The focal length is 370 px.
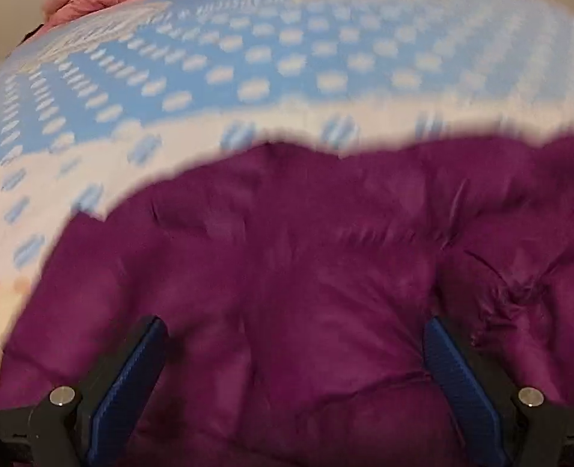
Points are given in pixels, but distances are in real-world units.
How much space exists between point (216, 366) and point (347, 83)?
0.796ft

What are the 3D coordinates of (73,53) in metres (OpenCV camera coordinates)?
(-0.383, -0.313, 0.517)

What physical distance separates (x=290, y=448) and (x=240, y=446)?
1.7 cm

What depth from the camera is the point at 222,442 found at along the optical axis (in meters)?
0.11

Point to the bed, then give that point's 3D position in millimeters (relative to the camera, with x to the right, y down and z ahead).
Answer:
(229,61), at (-59, -173, 342)

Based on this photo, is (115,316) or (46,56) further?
(46,56)

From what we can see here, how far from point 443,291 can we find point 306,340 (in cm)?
5.7

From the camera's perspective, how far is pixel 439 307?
0.433 ft

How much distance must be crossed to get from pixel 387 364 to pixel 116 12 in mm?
969

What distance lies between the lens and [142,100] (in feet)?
1.01

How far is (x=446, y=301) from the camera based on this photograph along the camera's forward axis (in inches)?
5.13

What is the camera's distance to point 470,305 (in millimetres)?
122

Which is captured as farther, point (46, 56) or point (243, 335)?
point (46, 56)

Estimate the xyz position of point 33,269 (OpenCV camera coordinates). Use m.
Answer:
(-0.151, 0.023, 0.182)

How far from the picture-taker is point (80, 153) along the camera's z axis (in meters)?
0.26

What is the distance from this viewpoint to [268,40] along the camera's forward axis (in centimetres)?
37.2

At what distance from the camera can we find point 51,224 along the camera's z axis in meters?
0.21

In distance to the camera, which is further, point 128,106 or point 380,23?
point 380,23
